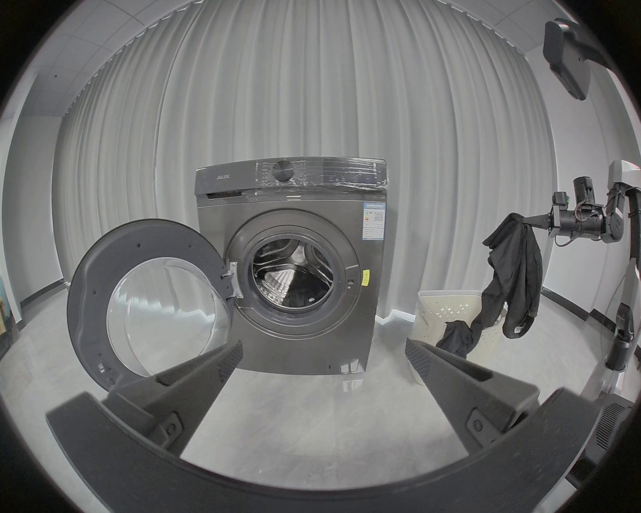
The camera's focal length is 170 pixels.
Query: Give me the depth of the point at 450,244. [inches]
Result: 35.7 inches.
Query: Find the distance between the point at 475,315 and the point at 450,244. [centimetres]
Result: 44.7 centimetres.
